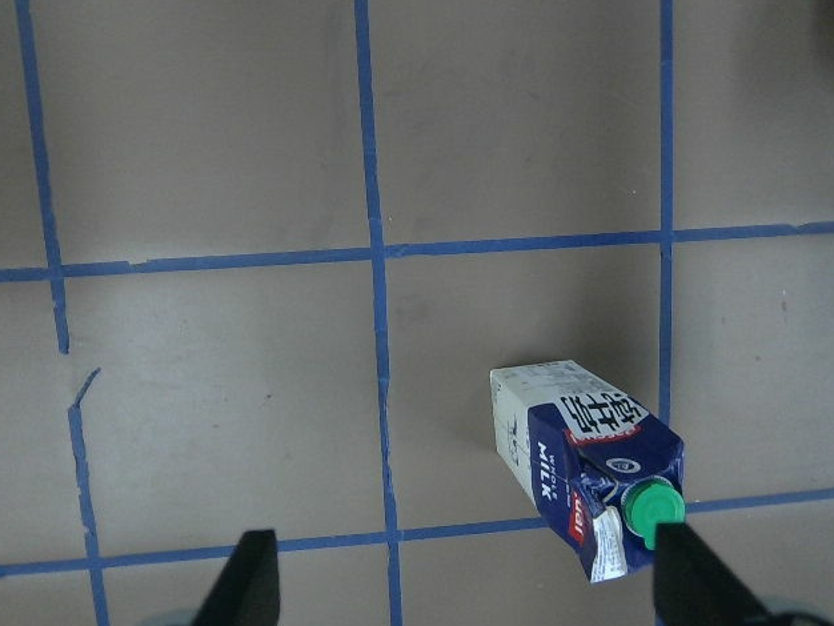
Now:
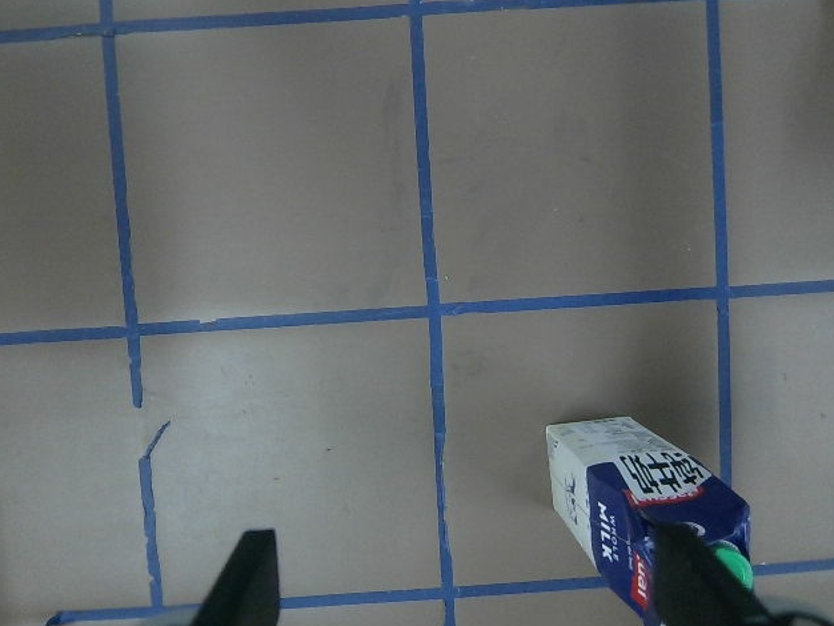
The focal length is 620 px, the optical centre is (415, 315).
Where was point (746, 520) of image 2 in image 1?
[680, 456]
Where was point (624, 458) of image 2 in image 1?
[564, 399]
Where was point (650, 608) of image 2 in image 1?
[587, 543]
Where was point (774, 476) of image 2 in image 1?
[710, 417]
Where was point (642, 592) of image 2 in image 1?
[579, 528]
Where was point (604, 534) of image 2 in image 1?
[543, 473]
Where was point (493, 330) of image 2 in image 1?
[438, 274]
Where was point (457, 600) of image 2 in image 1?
[401, 543]
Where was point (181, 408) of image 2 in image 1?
[111, 354]
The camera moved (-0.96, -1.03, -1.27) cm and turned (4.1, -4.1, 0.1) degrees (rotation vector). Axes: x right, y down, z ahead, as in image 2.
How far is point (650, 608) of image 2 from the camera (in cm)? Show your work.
Match in image 1: (587, 543)
Lens distortion: small
Corrected for the turn = (587, 543) rotated by (-4.1, 4.1, -0.1) degrees = (642, 601)
Disparity in x = 642 - 650 = -8 px, too small to triangulate
Depth by eye ≈ 32.8 cm
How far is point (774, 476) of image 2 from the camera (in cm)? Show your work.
Match in image 1: (710, 417)
Lens distortion: small
Corrected for the turn = (710, 417) rotated by (-4.1, 4.1, -0.1) degrees = (772, 467)
Disparity in y = 467 - 476 = -9 px, too small to triangulate
Depth by eye ≈ 52.0 cm
